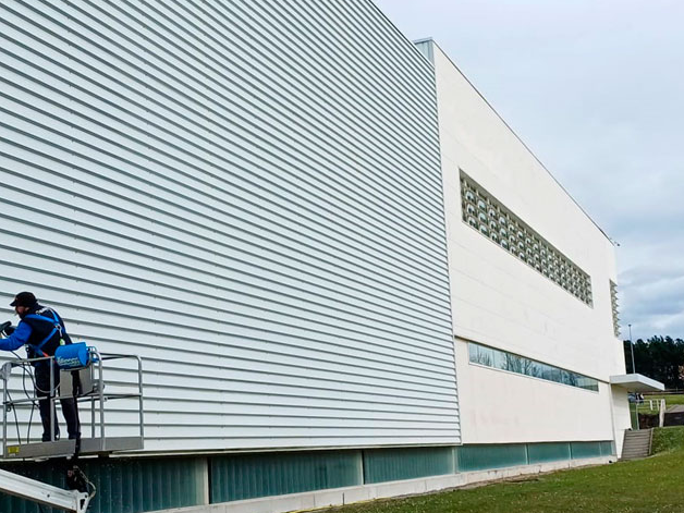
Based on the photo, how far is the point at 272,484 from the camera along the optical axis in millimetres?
18222

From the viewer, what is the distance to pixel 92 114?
13.3 metres

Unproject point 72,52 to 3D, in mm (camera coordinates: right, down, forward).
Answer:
(-3359, -2537, 13043)

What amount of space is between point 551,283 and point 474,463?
47.1ft

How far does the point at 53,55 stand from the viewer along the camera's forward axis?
12.7 meters

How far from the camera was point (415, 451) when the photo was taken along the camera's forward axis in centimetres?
2506

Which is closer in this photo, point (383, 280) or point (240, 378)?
point (240, 378)

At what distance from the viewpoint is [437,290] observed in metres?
27.3

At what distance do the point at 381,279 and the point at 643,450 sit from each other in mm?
34015

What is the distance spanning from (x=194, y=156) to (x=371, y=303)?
7838 mm

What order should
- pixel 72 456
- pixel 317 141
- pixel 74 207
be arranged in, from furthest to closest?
pixel 317 141 → pixel 74 207 → pixel 72 456

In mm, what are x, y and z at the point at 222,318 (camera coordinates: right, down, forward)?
(-1803, 938, 16115)

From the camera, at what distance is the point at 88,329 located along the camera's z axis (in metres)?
12.7

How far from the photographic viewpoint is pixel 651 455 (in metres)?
47.0

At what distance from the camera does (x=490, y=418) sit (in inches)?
1216

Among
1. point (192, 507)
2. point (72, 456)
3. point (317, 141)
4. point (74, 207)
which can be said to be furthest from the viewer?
point (317, 141)

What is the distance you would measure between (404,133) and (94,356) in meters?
16.5

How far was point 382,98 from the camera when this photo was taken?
25.0m

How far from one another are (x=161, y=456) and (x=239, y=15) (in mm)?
7504

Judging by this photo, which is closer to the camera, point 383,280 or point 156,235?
point 156,235

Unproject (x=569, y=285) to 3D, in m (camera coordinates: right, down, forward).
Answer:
(9.82, 1.25, 46.96)

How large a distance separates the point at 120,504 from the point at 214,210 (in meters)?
4.65

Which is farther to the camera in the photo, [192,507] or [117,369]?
[192,507]
